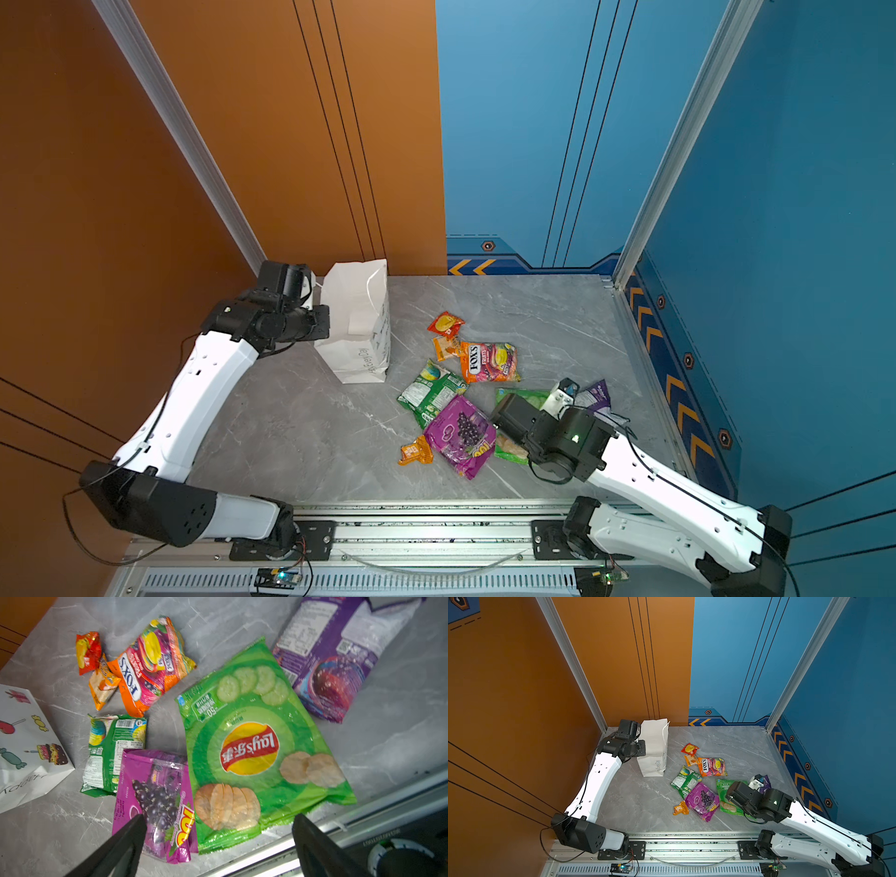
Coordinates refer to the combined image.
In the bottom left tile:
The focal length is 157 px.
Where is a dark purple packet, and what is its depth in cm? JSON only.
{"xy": [339, 658], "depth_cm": 18.5}
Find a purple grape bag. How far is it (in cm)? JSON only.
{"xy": [157, 798], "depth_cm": 22.3}
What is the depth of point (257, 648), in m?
0.226
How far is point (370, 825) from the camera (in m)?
0.203
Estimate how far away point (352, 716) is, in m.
0.213
